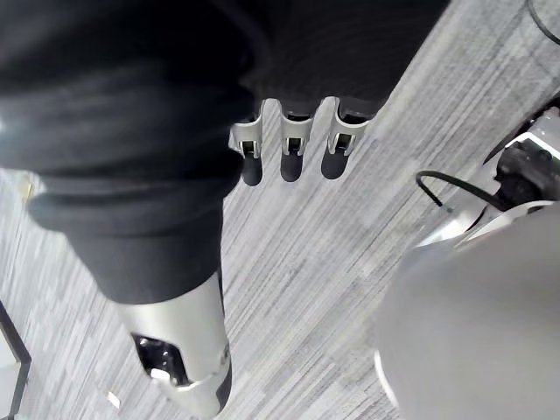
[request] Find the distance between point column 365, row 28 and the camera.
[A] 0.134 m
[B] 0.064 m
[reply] [B]
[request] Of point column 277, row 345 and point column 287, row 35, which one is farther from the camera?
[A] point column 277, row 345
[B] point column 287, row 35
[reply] [A]
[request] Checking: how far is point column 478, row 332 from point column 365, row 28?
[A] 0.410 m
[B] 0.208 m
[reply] [B]
